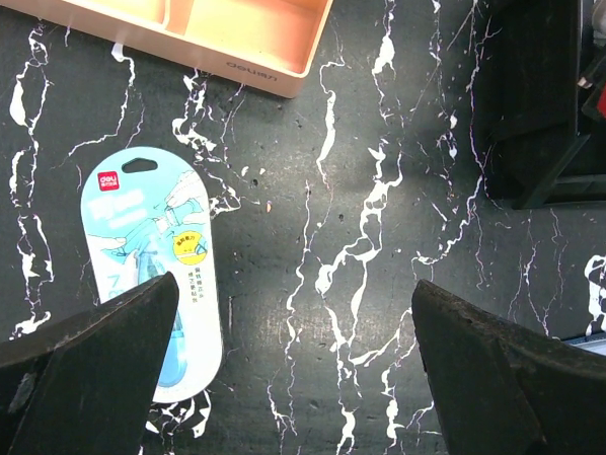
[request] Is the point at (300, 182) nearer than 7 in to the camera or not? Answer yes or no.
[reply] no
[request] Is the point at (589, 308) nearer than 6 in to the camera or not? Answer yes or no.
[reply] no
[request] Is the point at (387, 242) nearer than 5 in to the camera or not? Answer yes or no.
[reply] no
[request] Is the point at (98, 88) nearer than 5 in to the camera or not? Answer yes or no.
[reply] no
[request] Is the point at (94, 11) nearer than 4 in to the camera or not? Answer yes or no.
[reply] no
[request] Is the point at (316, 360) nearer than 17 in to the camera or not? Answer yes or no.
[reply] yes
